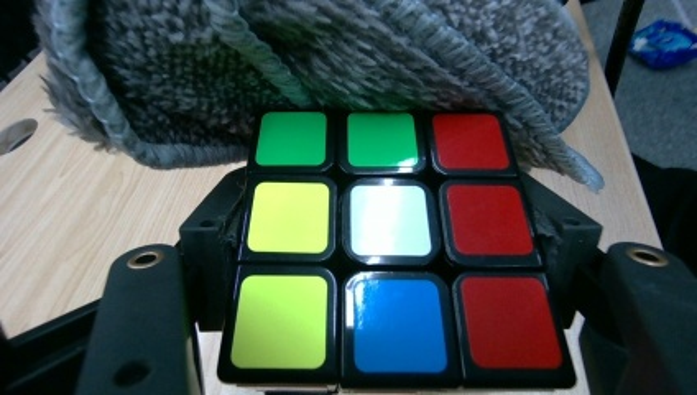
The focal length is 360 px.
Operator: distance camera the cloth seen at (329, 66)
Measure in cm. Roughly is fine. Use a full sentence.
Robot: The estimated depth of the cloth seen at (329, 66) from the camera is 10 cm.
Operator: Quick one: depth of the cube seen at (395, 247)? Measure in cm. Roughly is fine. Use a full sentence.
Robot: The cube seen at (395, 247) lies at roughly 7 cm from the camera.
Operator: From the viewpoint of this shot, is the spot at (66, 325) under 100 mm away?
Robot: Yes
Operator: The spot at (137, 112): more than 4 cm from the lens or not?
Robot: Yes
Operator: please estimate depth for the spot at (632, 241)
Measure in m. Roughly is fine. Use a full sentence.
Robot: Relative to the camera, the spot at (632, 241) sits at a depth of 0.18 m.
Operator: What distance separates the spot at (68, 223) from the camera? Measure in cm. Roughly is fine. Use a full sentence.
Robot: Along the camera's viewing axis, the spot at (68, 223) is 27 cm out.
